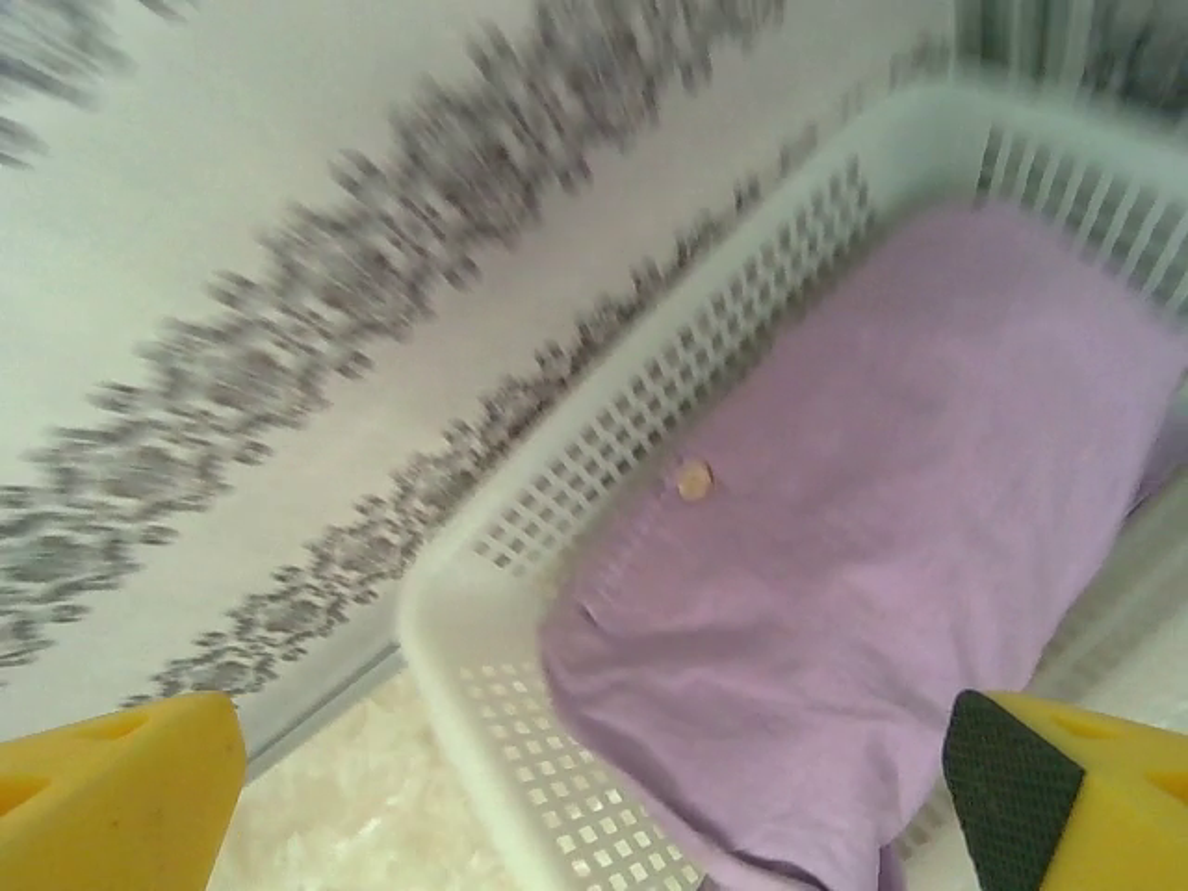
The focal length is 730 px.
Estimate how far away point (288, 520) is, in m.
0.347
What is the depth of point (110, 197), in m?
0.211
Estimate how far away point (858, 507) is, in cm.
25.4
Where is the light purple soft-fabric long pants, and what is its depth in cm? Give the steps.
Position in the image: (873, 483)
Edges: (686, 433), (1039, 652)
Apparent span = √((1039 - 686)² + (652 - 433)²) = 415 px
Real span ≈ 15.5 cm
Distance = focal length · real span / apparent span = 730 · 15.5 / 415 = 27.3 cm
